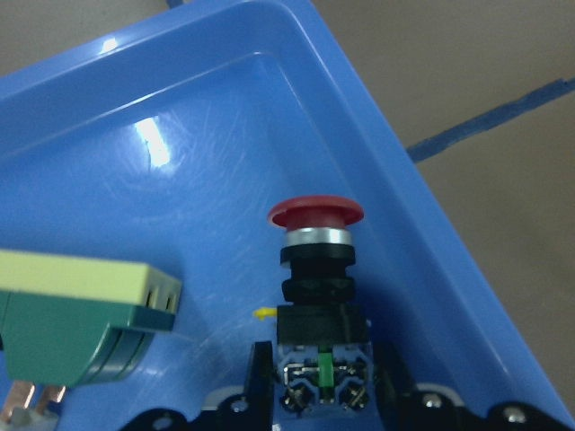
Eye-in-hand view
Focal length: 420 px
Input: What's the camera's distance to the surface at (x=211, y=294), in cm? Round it.
Output: Close to 20cm.
Input: Which is farther out, the surface at (x=397, y=250) or the small red mushroom-head button at pixel (x=316, y=260)?
Output: The surface at (x=397, y=250) is further away.
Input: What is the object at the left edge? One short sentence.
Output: It is a green block-like part with a pale yellow top.
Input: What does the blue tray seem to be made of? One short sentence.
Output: It seems to be made of smooth, glossy plastic.
Input: From where this photo was taken, how far away is the surface at (x=95, y=16), in cm? Round it.
Output: About 27cm from the camera.
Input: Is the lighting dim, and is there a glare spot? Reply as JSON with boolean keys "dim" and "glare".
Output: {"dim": true, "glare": true}
Input: please estimate depth for the surface at (x=496, y=206)
In cm, please. Round it.
Output: The surface at (x=496, y=206) sits about 21cm away.
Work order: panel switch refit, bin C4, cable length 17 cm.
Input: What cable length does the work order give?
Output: 17 cm
